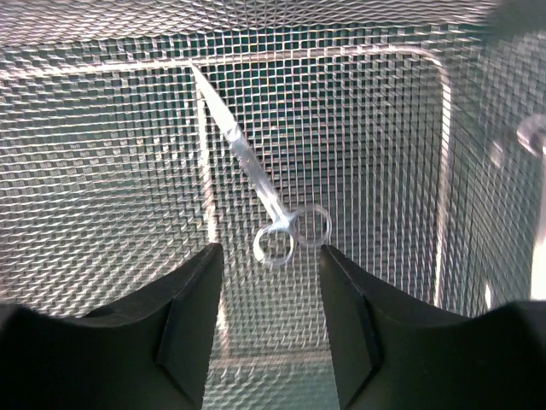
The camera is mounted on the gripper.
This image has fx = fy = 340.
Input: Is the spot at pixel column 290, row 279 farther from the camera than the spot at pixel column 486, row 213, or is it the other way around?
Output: the spot at pixel column 290, row 279
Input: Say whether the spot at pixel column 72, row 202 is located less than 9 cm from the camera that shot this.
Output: nope
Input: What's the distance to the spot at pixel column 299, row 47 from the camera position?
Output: 19.6 cm
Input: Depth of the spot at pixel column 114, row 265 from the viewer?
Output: 22.4 cm
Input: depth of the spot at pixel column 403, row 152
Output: 21.1 cm
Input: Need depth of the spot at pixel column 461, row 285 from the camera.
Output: 21.7 cm
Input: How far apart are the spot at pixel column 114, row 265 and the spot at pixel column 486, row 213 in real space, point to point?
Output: 23.5 cm
